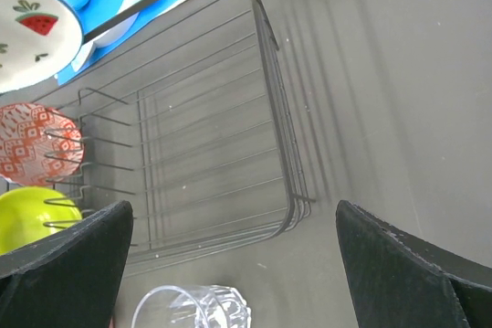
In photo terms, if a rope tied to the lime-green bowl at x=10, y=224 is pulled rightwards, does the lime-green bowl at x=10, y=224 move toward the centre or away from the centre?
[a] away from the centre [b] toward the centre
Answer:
b
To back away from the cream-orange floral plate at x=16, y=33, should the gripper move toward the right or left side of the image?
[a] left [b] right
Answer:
b
